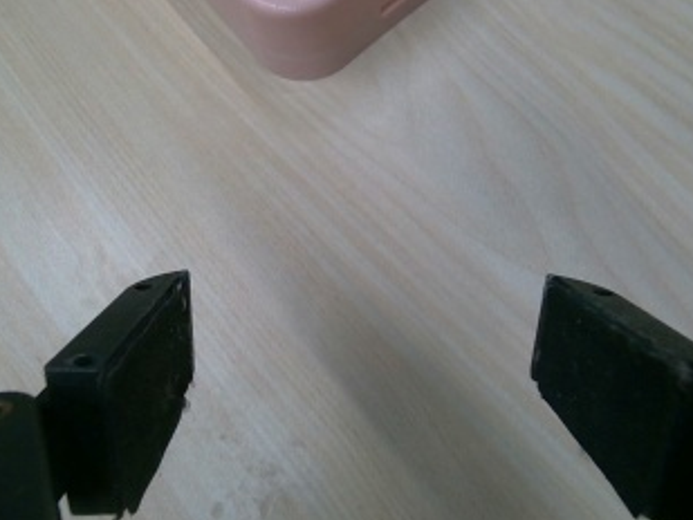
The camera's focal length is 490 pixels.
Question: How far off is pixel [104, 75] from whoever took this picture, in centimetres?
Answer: About 16.9cm.

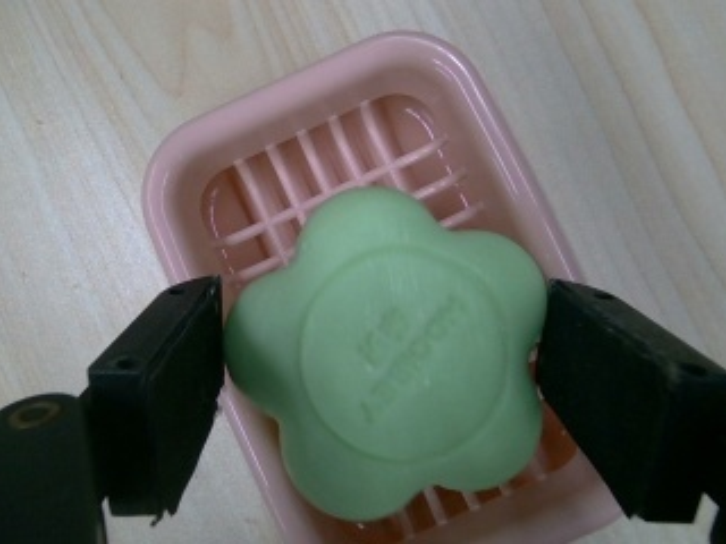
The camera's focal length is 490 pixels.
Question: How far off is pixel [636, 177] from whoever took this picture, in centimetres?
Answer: About 14.8cm.

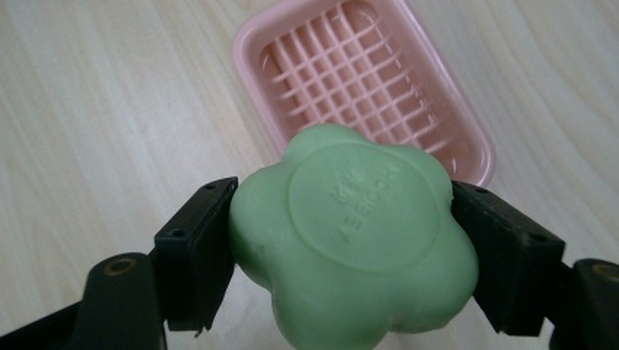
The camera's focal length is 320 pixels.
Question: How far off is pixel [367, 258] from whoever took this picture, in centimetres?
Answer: About 6.9cm.

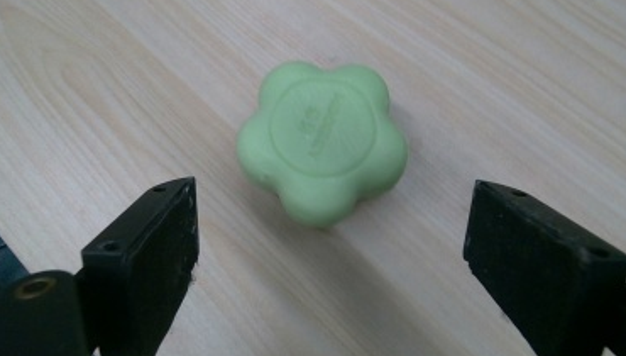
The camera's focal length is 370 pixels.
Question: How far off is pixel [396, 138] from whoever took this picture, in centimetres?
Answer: About 13.7cm.

